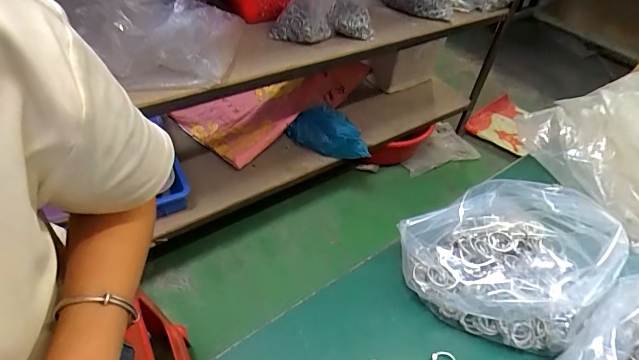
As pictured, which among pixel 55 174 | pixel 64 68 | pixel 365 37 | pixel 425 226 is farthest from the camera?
pixel 365 37

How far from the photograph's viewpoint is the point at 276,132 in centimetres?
115.7

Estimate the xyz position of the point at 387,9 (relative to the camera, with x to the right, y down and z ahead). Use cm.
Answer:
(19.3, -48.6, 104.3)

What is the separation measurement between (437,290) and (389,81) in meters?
1.134

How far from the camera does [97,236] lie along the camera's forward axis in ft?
1.038

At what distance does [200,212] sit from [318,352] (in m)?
0.778

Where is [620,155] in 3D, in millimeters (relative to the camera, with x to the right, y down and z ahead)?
(393, -32, 478)

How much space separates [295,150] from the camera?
4.005 ft

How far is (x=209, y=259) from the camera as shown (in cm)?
113.9

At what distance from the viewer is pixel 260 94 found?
1.325 m

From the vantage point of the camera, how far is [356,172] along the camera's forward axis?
4.688 ft

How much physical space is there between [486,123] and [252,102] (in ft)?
3.442

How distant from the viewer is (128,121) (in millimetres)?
252

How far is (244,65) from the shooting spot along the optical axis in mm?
970

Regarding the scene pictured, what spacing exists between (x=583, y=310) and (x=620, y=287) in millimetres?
31

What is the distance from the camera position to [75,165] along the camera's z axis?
21.8 centimetres

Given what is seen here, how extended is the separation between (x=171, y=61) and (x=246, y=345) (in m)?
0.638

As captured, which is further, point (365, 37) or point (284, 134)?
point (284, 134)

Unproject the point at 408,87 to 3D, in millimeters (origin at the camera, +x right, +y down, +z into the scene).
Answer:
(350, -362, 1440)

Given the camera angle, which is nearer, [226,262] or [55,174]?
[55,174]

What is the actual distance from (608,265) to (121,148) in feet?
1.182

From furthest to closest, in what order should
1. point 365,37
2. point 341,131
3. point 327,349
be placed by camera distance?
point 341,131 > point 365,37 > point 327,349

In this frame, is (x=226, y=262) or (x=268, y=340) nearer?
(x=268, y=340)
